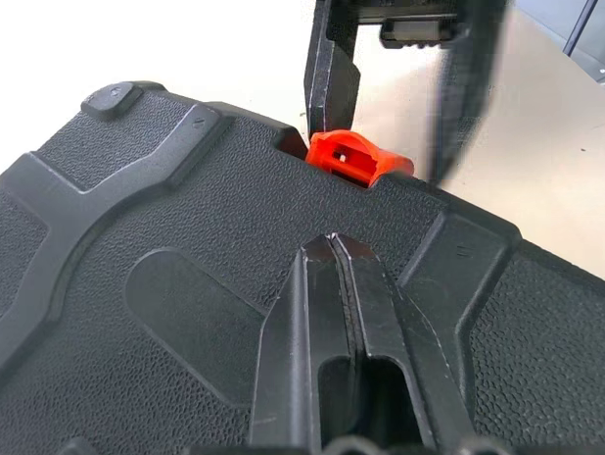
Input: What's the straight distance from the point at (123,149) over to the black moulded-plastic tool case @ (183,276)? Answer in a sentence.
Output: The segment joining the point at (123,149) and the black moulded-plastic tool case @ (183,276) has a length of 72 mm.
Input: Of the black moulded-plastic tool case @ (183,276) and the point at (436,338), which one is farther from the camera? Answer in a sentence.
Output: Of the point at (436,338) and the black moulded-plastic tool case @ (183,276), the camera is farther from the black moulded-plastic tool case @ (183,276).
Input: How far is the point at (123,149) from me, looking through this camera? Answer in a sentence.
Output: Seen from the camera, the point at (123,149) lies at a depth of 155 mm.
